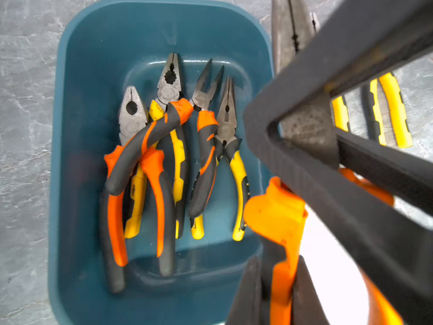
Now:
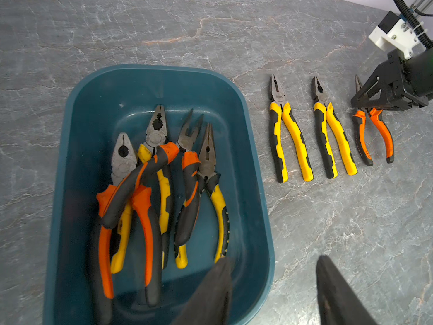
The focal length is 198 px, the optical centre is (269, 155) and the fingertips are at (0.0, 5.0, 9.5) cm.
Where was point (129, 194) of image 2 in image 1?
[135, 157]
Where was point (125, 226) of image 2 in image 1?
[139, 191]
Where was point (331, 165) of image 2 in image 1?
[378, 134]
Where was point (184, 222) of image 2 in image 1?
[197, 191]
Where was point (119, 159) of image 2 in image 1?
[128, 117]
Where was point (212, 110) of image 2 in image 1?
[234, 61]
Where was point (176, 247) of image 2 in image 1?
[192, 217]
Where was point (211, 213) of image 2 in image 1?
[230, 183]
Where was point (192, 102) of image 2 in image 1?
[211, 50]
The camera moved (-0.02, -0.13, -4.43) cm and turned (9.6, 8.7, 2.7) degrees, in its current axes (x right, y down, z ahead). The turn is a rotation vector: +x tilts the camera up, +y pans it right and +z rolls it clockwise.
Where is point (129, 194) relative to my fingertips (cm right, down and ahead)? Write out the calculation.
Match in image 1: (135, 157)
Lens distortion: small
With the camera's turn undone = (135, 157) rotated by (-9.6, -8.7, -2.7) degrees = (83, 201)
Disparity in x = 83 − 129 = -46 px
Pixels from centre = 83 − 269 = -186 px
Depth = (focal length × move right − pixels from centre × move ahead) / disparity = (198 × (-0.02) − (-186) × (-4.43)) / (-46) = (-3.96 − 823.98) / (-46) = -827.94 / (-46) = 18.0 cm
Right of the camera ≈ -12.8 cm
Down from the camera ≈ 3.3 cm
Offset = (right, down, depth) − fingertips = (-12.8, 3.3, 18.0) − (0.0, 5.0, 9.5) = (-12.8, -1.7, 8.5) cm
Is that point where the fingertips would close? no
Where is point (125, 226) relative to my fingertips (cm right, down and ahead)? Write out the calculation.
Match in image 1: (139, 191)
Lens distortion: small
With the camera's turn undone = (139, 191) rotated by (-9.6, -8.7, -2.7) degrees = (85, 242)
Disparity in x = 85 − 125 = -40 px
Pixels from centre = 85 − 269 = -184 px
Depth = (focal length × move right − pixels from centre × move ahead) / disparity = (198 × (-0.02) − (-184) × (-4.43)) / (-40) = (-3.96 − 815.12) / (-40) = -819.08 / (-40) = 20.5 cm
Right of the camera ≈ -15.0 cm
Down from the camera ≈ 6.9 cm
Offset = (right, down, depth) − fingertips = (-15.0, 6.9, 20.5) − (0.0, 5.0, 9.5) = (-15.0, 1.9, 11.0) cm
Is that point where the fingertips would close? no
